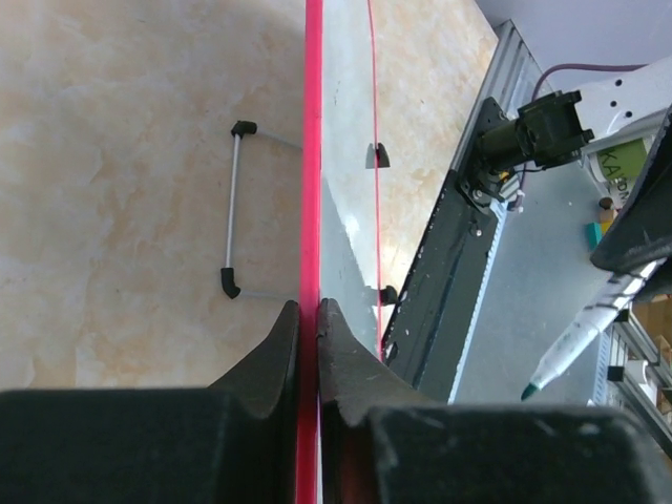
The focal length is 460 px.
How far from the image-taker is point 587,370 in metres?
0.777

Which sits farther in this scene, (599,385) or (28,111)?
(599,385)

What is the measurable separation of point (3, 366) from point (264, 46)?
13.63 inches

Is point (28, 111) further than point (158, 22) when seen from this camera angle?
No

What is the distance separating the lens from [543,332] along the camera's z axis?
2.310 feet

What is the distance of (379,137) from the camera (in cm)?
53.0

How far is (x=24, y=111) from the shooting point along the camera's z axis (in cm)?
28.8

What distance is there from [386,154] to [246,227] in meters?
0.216

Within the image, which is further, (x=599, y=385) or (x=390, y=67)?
(x=599, y=385)

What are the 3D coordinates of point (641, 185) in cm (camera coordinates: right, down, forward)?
(11.3, -2.5, 17.4)

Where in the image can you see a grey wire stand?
[230,211]

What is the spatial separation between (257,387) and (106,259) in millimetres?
273

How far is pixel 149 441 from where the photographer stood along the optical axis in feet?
0.102

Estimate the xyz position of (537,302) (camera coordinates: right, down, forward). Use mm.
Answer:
(305, 77, 706)

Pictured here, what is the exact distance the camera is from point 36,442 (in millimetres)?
31

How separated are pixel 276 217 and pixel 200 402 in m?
0.381

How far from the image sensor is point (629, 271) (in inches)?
6.51

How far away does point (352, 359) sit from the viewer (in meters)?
0.097
